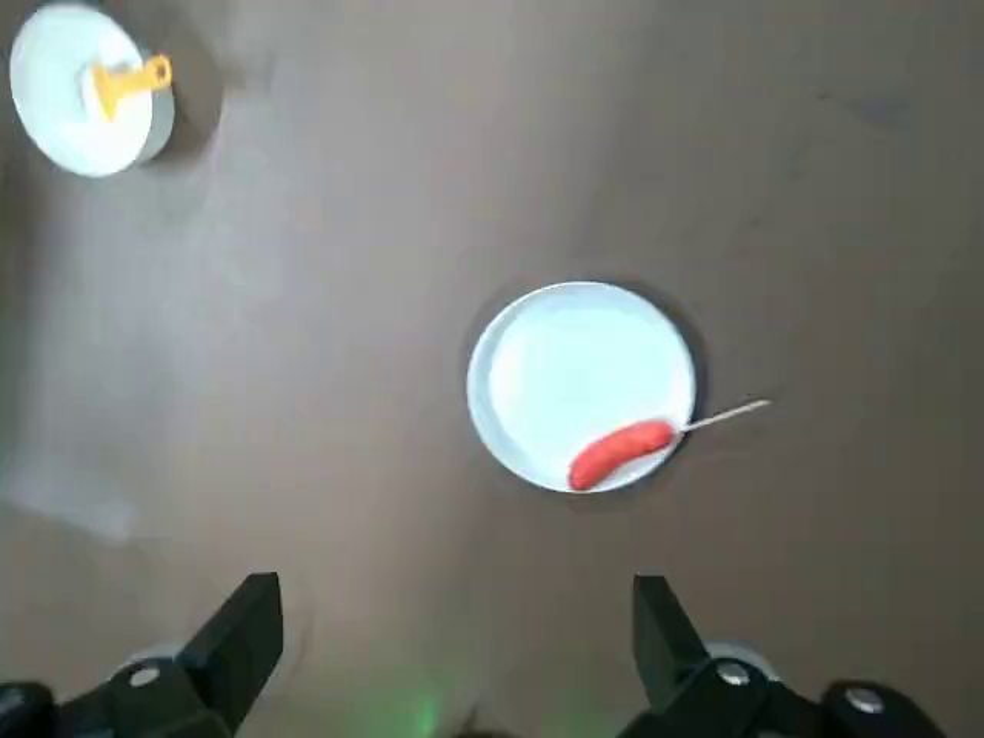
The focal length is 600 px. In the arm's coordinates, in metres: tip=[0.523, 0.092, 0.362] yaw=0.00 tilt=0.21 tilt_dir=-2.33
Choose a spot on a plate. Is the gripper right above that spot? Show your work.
Plate: at (531, 371)
Where the gripper would land: (547, 324)
Gap right in the image: about -0.014 m
Gap up in the image: about -0.041 m
Image right, in the arm's axes = (cos(yaw), sin(yaw)) = (cos(0.00), sin(0.00)) = (1.000, 0.000)
Image up, in the arm's axes = (-sin(yaw), cos(yaw)) = (0.000, 1.000)
Move = gap right * image right + gap up * image up = -0.014 * (1.000, 0.000) + (-0.041) * (0.000, 1.000) = (-0.014, -0.041) m
New position = tip + move = (0.523, 0.092) + (-0.014, -0.041) = (0.509, 0.051) m
Length of the move = sqrt((-0.014)^2 + (-0.041)^2) = 0.043 m
Lined up (within 0.02 m)? 0.043 >= 0.02, so no
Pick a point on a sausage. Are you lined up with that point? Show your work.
Sausage: at (621, 454)
Where the gripper would land: (547, 324)
Gap right in the image: about 0.063 m
Gap up in the image: about -0.104 m
Image right, in the arm's axes = (cos(yaw), sin(yaw)) = (cos(0.00), sin(0.00)) = (1.000, 0.000)
Image up, in the arm's axes = (-sin(yaw), cos(yaw)) = (0.000, 1.000)
Move = gap right * image right + gap up * image up = 0.063 * (1.000, 0.000) + (-0.104) * (0.000, 1.000) = (0.063, -0.104) m
New position = tip + move = (0.523, 0.092) + (0.063, -0.104) = (0.586, -0.012) m
Length of the move = sqrt(0.063^2 + (-0.104)^2) = 0.122 m
Lined up (within 0.02 m)? 0.122 >= 0.02, so no
